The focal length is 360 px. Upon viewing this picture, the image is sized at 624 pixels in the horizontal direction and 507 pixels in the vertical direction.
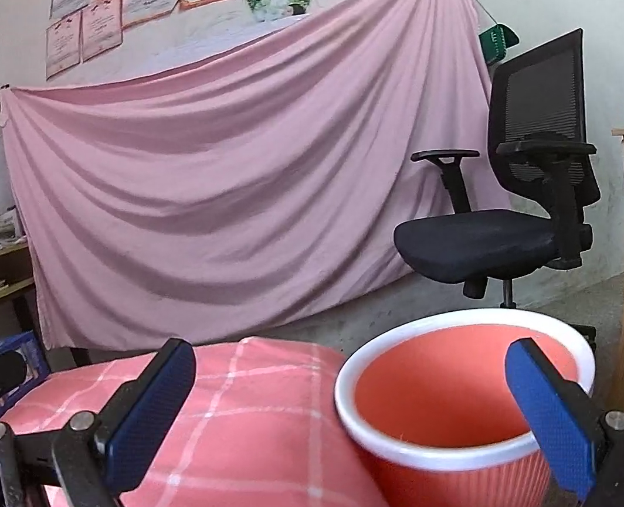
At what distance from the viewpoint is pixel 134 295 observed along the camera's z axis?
3.814ft

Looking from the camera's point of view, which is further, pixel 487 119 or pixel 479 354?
pixel 487 119

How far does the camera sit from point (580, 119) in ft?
1.946

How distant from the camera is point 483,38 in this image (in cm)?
101.3

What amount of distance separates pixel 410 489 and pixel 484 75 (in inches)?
49.53

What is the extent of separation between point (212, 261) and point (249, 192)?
25.7 cm

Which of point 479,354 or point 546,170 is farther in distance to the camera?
point 546,170

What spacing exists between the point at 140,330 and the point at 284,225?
0.644m

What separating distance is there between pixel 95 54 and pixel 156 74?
1.206ft

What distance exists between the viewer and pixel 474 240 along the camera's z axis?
714 mm

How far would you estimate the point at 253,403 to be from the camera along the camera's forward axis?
327mm

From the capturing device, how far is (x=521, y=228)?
28.40 inches

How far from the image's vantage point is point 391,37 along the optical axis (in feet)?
3.476

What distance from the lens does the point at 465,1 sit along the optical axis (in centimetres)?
100.7

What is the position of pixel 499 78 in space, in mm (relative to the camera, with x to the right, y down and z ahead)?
(587, -558, 936)

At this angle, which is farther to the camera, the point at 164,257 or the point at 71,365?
the point at 71,365

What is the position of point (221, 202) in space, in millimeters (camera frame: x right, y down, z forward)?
(-293, -162, 1129)

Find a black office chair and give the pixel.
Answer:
[505, 220]
